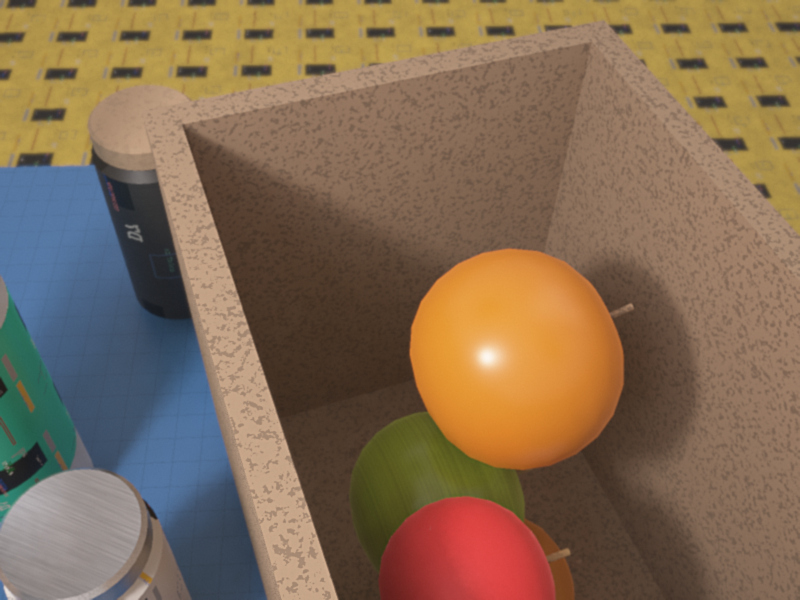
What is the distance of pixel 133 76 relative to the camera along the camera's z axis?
210.8 centimetres

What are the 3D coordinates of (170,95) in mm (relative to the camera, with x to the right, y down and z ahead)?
(-123, -110, 468)

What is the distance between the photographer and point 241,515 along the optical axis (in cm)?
46.4

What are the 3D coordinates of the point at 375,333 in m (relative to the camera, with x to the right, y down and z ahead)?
(-0.013, 0.018, 0.471)

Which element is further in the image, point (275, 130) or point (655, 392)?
point (655, 392)

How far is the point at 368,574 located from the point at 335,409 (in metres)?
0.100

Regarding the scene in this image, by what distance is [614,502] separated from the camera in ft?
1.530

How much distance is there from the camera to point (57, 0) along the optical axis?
7.577 ft

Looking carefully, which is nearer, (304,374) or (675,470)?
(675,470)

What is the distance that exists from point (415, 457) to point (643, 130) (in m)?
0.158

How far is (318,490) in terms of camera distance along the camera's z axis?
47.1 cm

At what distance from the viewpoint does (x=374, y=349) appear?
0.481 m

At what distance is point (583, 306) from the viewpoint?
11.60 inches

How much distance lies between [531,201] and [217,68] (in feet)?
6.079

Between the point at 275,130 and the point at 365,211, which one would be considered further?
the point at 365,211

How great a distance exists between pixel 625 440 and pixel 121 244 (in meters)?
0.299

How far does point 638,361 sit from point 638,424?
35 millimetres

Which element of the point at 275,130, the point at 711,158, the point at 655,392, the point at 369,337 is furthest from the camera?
the point at 369,337

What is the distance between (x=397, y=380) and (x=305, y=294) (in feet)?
0.361

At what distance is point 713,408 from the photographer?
0.353 metres

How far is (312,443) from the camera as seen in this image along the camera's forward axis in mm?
490

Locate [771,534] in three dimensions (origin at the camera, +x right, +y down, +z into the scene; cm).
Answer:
(14.3, 9.0, 33.7)

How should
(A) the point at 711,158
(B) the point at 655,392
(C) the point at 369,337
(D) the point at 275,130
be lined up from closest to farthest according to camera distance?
(A) the point at 711,158
(D) the point at 275,130
(B) the point at 655,392
(C) the point at 369,337
